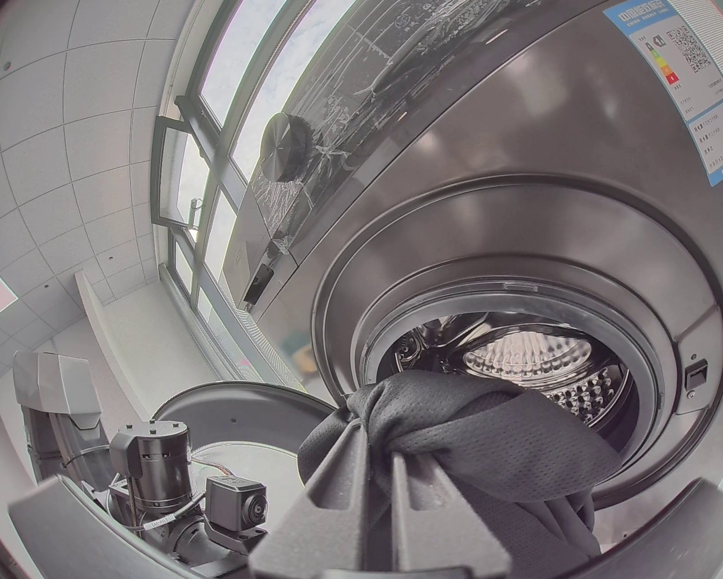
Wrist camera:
the surface at <529, 122>/the surface at <513, 186> farther from lens ... the surface at <513, 186>
the surface at <444, 115> distance from lens ... 4.3 inches
the surface at <233, 283> camera depth ... 13.9 inches
